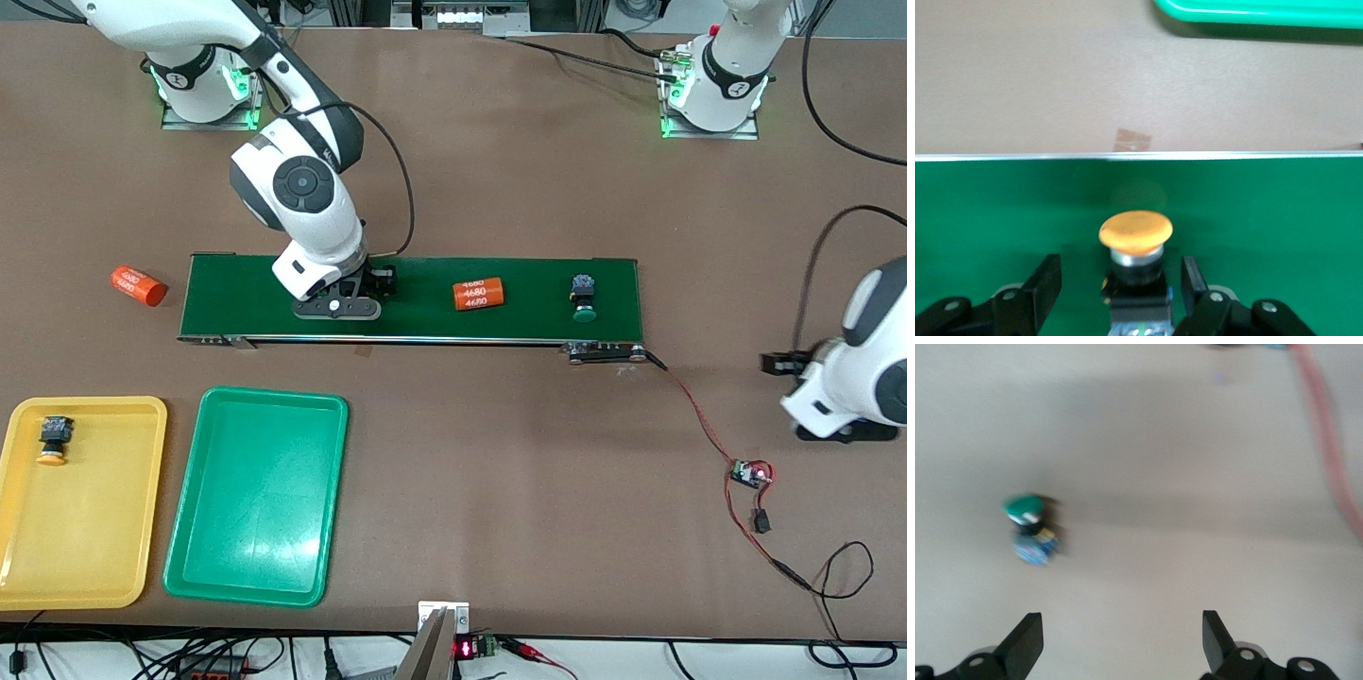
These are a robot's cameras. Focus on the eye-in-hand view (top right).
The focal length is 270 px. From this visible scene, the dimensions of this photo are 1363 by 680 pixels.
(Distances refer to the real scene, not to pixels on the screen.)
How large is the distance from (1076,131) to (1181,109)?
0.088m

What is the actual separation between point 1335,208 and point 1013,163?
0.616ft

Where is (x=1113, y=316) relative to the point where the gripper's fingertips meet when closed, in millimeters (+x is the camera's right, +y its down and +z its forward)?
(-3, 14, -29)

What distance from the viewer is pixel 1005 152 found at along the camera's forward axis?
22.9cm

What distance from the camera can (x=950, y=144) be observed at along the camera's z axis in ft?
0.750

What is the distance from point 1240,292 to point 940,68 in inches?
11.00

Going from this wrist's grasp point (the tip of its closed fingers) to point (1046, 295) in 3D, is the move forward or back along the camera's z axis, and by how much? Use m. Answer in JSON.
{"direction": "back", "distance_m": 0.032}

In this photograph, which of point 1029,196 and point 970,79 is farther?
point 970,79

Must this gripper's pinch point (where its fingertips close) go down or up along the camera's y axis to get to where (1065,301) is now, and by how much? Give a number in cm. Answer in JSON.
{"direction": "down", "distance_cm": 2.3}

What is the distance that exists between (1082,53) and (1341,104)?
21.2 centimetres

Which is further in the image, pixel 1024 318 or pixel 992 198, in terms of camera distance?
pixel 992 198

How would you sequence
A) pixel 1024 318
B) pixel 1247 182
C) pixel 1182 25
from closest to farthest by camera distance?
pixel 1024 318
pixel 1247 182
pixel 1182 25

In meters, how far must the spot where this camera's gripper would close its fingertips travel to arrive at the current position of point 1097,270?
0.016

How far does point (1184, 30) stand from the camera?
8.29 inches

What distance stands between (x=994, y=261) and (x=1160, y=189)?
4.37 inches

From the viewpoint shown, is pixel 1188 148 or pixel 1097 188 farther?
pixel 1188 148

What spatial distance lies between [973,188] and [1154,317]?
12.4 cm

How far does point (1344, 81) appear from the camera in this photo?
21.4 centimetres

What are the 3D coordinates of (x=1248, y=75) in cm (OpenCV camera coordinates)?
(8.5, -7.5, 21.5)

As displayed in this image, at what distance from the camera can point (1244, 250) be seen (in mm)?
160

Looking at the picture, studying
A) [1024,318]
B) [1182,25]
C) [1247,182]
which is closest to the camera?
[1024,318]

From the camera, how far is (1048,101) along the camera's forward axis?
222 millimetres

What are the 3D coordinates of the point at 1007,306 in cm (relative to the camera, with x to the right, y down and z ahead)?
(-5.2, 5.4, 10.5)

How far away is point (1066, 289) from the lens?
0.167 m

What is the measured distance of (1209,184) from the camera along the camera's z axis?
0.507 feet

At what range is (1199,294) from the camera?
0.117 metres

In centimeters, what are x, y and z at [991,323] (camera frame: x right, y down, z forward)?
(-5.6, 5.8, 10.1)
